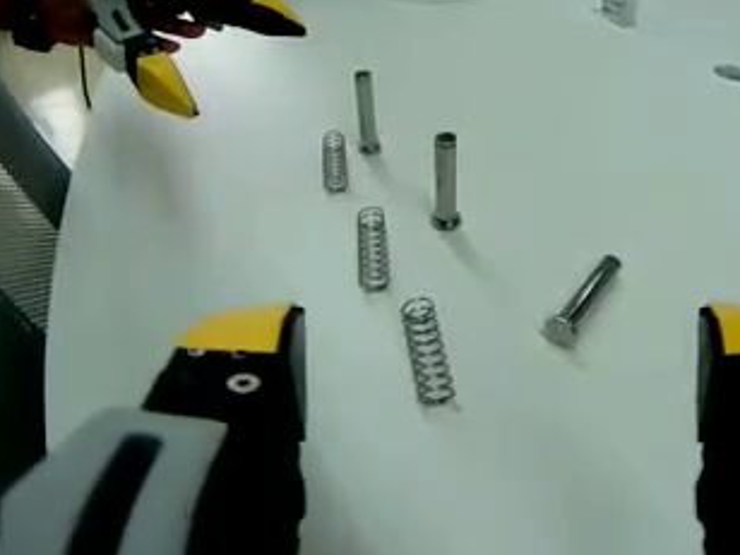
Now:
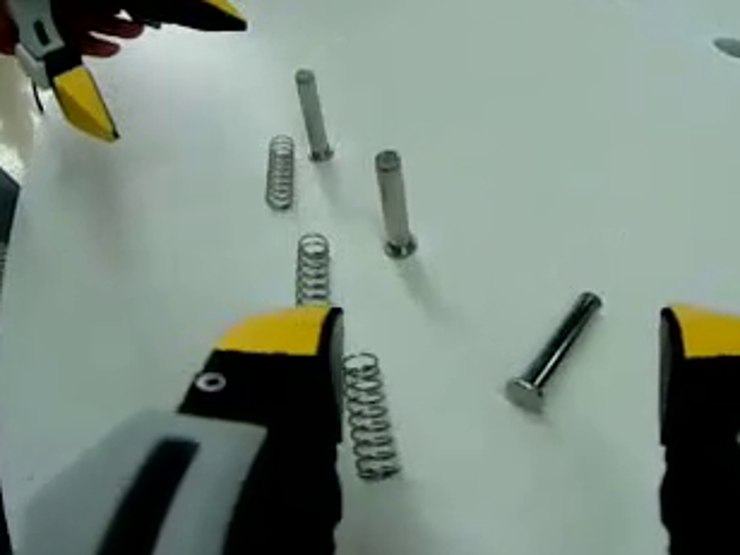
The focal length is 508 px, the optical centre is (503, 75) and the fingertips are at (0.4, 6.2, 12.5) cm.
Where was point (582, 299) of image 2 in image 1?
[605, 260]
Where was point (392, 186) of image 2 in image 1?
[447, 164]
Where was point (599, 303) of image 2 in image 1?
[619, 266]
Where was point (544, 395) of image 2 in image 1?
[576, 331]
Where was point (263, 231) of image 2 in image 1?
[320, 210]
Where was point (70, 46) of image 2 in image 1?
[146, 36]
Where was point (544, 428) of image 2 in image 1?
[575, 361]
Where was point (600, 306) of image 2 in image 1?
[619, 269]
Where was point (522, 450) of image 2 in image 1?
[557, 382]
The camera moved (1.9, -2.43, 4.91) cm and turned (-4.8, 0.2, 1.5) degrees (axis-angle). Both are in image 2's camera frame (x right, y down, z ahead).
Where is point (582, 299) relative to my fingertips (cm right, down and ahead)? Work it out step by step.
In image 1: (605, 260)
Lens distortion: large, but it mostly cancels out here
Corrected for the turn = (605, 260) rotated by (4.8, -0.2, -1.5) degrees = (605, 210)
Parallax in y = 210 - 299 = -89 px
Pixels from centre = 210 - 75 = 135 px
Depth = (focal length × move down - pixels from centre × move ahead) / parallax = (508 × (-2.43) - 135 × 4.91) / (-89) = (-1234.44 - 662.85) / (-89) = -1897.29 / (-89) = 21.3 cm
Right of the camera ≈ 3.6 cm
Down from the camera ≈ 10.1 cm
From the fingertips = (right, down, depth) - fingertips = (3.6, 10.1, 21.3) - (0.4, 6.2, 12.5) = (3.2, 3.9, 8.8) cm
Between the fingers? no
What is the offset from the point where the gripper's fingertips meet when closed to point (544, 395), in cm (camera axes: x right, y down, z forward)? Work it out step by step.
In image 1: (576, 331)
Lens distortion: too large to triangulate
Estimated depth ≈ 17.1 cm
Right of the camera ≈ 1.6 cm
Down from the camera ≈ 12.6 cm
From the fingertips = (right, down, depth) - fingertips = (1.6, 12.6, 17.1) - (0.4, 6.2, 12.5) = (1.2, 6.4, 4.6) cm
Between the fingers? no
